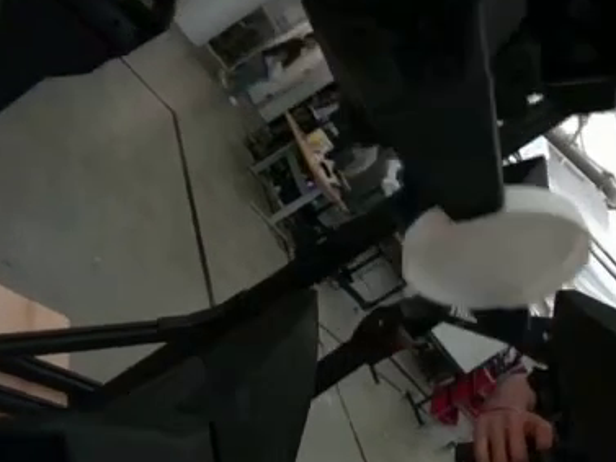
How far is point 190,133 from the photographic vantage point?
15.164ft

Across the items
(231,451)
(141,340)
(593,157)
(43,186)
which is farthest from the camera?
(593,157)

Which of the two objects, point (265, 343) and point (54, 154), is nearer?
point (265, 343)

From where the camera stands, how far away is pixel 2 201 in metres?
2.279

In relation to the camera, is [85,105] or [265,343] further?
[85,105]

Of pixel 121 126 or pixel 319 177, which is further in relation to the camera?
pixel 319 177

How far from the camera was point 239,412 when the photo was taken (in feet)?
0.214

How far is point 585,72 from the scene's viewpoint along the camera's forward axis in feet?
0.621

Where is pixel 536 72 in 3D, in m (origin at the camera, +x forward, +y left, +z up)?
(0.190, -0.087, 0.061)

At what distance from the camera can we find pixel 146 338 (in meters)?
0.652

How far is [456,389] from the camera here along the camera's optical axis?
531.9 centimetres

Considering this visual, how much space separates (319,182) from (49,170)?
9.527 ft

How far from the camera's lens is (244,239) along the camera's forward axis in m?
4.259

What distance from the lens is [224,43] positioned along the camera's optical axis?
18.737 ft

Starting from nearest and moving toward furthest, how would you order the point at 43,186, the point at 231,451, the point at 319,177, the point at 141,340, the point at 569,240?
the point at 231,451 → the point at 569,240 → the point at 141,340 → the point at 43,186 → the point at 319,177

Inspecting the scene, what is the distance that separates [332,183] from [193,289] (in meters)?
2.442

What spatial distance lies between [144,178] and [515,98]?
136.44 inches

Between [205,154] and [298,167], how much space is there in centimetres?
123.3

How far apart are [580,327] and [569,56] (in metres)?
0.141

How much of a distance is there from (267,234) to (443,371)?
8.112ft

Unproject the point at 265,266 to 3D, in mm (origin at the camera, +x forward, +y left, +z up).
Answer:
(4309, 317, -283)

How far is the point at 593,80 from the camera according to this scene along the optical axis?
0.623ft

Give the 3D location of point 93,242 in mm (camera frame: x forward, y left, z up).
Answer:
(2631, 971, -51)
